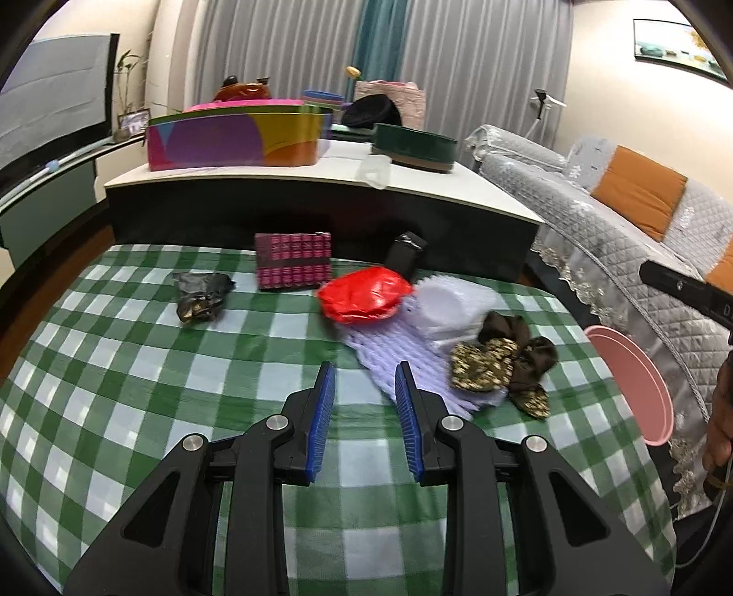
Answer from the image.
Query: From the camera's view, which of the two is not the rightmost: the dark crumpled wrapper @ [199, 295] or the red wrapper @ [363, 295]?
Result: The dark crumpled wrapper
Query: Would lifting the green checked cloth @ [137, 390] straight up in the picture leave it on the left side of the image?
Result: Yes
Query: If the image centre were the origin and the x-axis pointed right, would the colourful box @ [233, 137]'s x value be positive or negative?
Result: Negative
